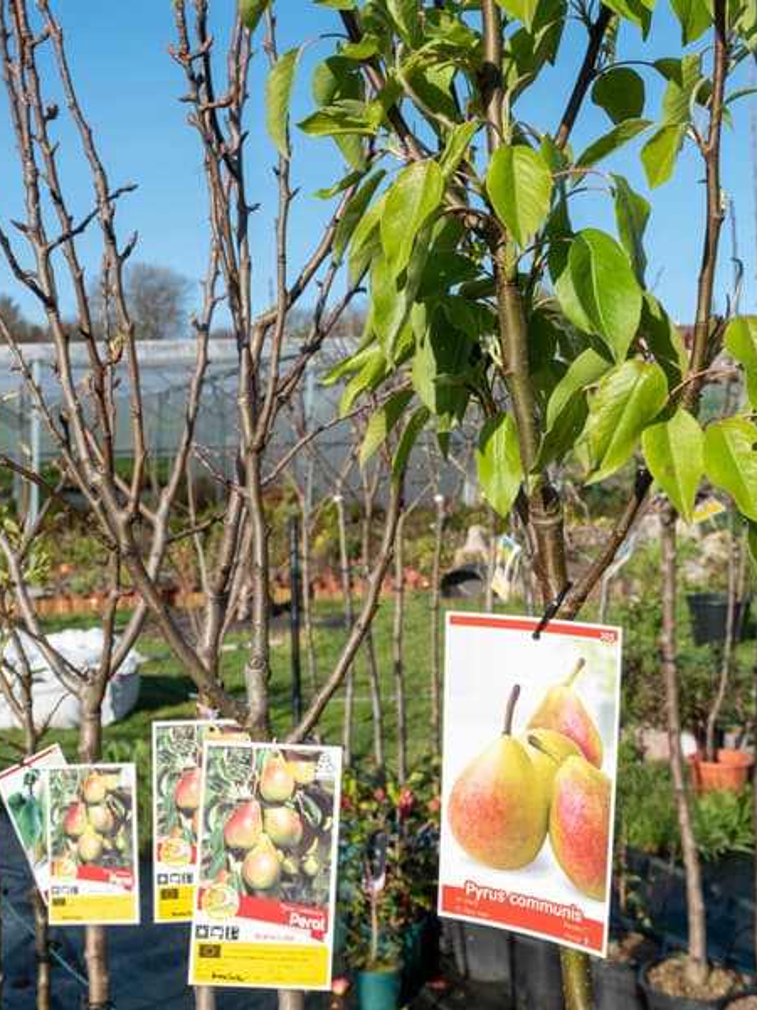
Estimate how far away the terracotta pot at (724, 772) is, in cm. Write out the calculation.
Edges: (688, 763), (752, 763)
Physical size ≈ 30.1 cm
Size in pixels = 752 - 688 = 64 px
Focal length ≈ 1150 px
Distance from the camera = focal length × physical size / size in pixels = 1150 × 30.1 / 64 = 540.9 cm
